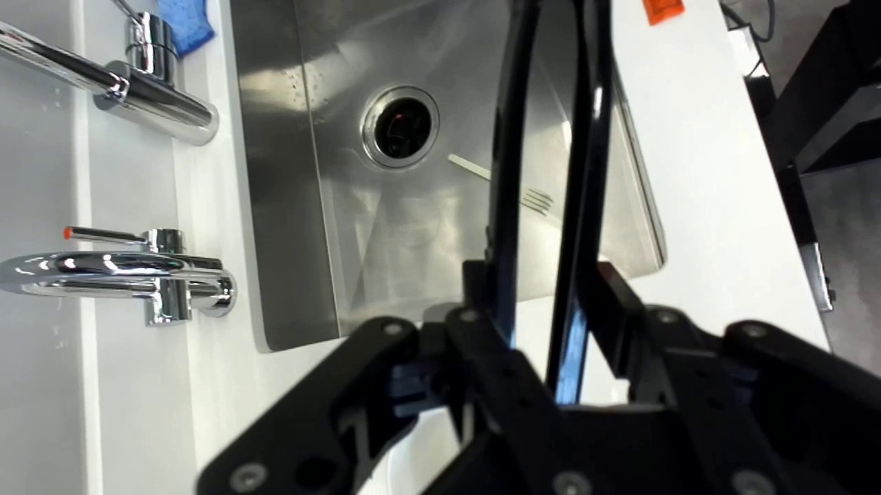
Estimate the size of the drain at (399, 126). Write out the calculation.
Physical span ≈ 11.8 cm
Edge pixels: (381, 164), (419, 89)
Span in the image = √((419 − 381)² + (164 − 89)²) = 84 px
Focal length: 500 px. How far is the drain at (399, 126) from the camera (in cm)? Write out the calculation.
Depth = focal length × physical span / span in the image = 500 × 11.8 / 84 = 70.2 cm
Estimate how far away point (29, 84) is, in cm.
49.0
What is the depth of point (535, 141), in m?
0.630
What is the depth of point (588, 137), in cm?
14.9
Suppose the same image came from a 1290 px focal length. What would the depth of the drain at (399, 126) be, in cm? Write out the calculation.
Depth = focal length × physical span / span in the image = 1290 × 11.8 / 84 = 181.2 cm
